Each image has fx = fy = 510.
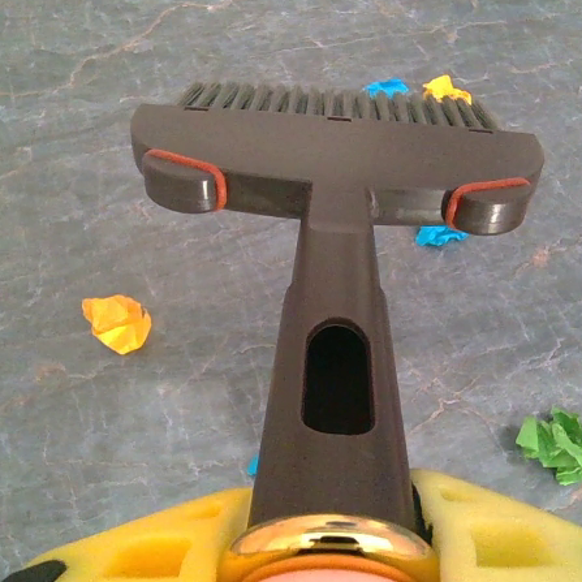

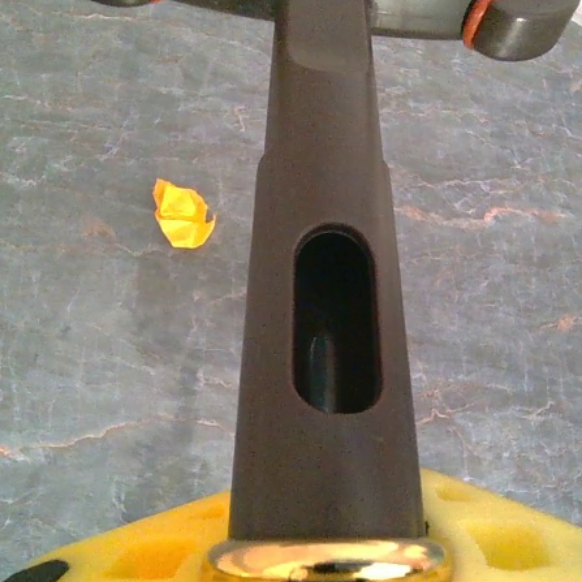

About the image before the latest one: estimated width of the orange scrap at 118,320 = 4 centimeters
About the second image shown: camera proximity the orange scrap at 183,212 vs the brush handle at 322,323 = the brush handle
